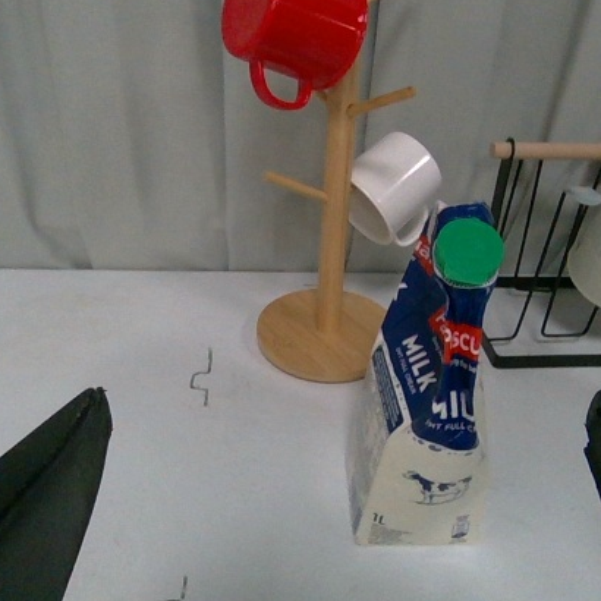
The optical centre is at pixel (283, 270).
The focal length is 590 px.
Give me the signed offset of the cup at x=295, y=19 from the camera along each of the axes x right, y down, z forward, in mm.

(6, -150, 347)

